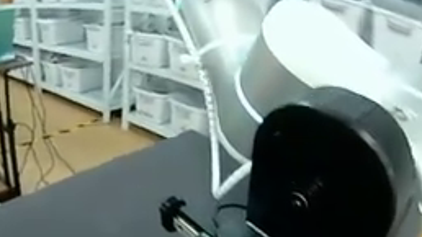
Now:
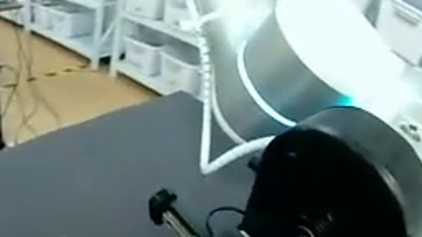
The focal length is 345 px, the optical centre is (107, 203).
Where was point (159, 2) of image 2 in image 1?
[163, 50]
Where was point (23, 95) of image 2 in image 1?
[39, 153]
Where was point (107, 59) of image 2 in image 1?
[118, 112]
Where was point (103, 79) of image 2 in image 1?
[116, 131]
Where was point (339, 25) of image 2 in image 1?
[320, 32]
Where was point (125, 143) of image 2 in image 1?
[140, 181]
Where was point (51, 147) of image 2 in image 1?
[69, 190]
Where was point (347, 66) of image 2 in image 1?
[333, 68]
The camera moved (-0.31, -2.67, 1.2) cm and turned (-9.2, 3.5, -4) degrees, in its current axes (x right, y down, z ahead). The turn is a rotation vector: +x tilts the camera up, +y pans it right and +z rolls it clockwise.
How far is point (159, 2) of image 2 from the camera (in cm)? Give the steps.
In image 1: (163, 50)
Lens distortion: too large to triangulate
Depth ≈ 181.7 cm
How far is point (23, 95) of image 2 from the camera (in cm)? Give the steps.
In image 1: (39, 153)
Lens distortion: too large to triangulate
Depth ≈ 212.6 cm
